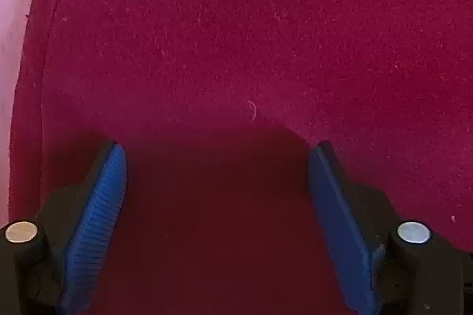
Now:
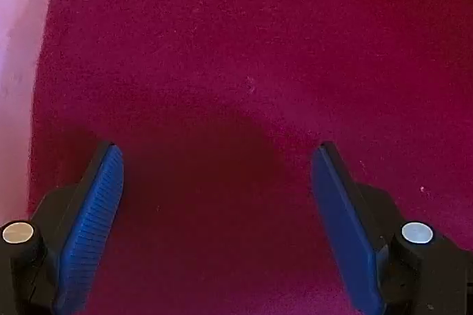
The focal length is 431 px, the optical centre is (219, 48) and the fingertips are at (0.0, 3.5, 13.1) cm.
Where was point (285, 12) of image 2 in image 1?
[290, 11]
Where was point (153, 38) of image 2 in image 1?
[147, 56]
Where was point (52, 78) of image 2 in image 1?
[31, 109]
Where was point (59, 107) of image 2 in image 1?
[41, 138]
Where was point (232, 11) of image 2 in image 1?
[233, 16]
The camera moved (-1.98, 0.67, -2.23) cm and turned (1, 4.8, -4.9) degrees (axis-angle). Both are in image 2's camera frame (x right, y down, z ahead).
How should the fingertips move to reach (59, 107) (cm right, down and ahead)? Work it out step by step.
Match in image 1: (41, 138)
Lens distortion: too large to triangulate
Estimated depth: about 15.4 cm
Right of the camera: about -6.1 cm
Down from the camera: about 2.2 cm
Offset = (right, down, depth) - fingertips = (-6.1, 2.2, 15.4) - (0.0, 3.5, 13.1) = (-6.1, -1.3, 2.3) cm
Between the fingers? no
